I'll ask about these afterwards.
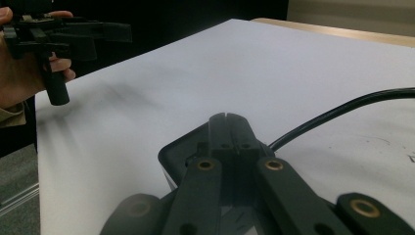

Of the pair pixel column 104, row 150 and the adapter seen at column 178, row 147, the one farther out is pixel column 104, row 150.
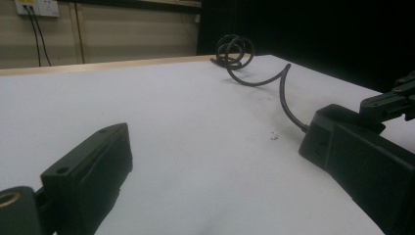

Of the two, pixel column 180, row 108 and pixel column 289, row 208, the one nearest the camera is pixel column 289, row 208.
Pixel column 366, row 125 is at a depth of twenty-two centimetres.
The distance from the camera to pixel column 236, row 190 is twenty centimetres.
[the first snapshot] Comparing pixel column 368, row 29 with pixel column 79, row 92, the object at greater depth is pixel column 368, row 29.
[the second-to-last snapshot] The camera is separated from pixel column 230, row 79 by thirty-two centimetres.
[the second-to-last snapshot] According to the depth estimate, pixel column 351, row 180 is seventeen centimetres from the camera.
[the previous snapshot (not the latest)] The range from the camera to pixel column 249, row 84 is thirty centimetres.
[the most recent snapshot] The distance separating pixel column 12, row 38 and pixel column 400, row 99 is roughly one hundred forty-eight centimetres.
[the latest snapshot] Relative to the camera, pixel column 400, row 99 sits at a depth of twenty-two centimetres.
